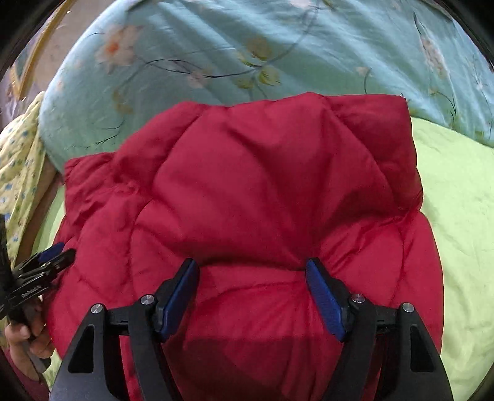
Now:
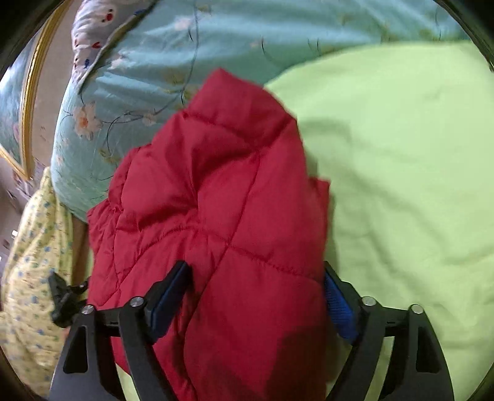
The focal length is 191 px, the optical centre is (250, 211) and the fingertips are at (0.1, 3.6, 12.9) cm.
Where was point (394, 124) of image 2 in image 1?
[456, 215]
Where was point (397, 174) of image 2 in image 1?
[455, 259]
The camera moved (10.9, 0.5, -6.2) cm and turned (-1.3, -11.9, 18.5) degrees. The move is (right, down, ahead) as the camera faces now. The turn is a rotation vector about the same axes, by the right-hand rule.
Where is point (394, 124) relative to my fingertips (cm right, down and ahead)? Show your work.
Match in image 1: (456, 215)
Lens distortion: too large to triangulate
Estimated depth ≈ 12.8 cm
Right of the camera ≈ 13.6 cm
Down from the camera ≈ -8.2 cm
From the fingertips = (right, down, depth) − fingertips = (13.6, -8.2, 12.8) − (0.1, 3.6, 12.9) = (13.5, -11.8, -0.1) cm
Between the fingers? no
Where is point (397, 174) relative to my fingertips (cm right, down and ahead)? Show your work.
Match in image 1: (455, 259)
Lens distortion: too large to triangulate
Estimated depth ≈ 11.6 cm
Right of the camera ≈ 11.7 cm
Down from the camera ≈ -3.0 cm
From the fingertips = (right, down, depth) − fingertips = (11.7, -3.0, 11.6) − (0.1, 3.6, 12.9) = (11.6, -6.6, -1.3) cm
Between the fingers? no
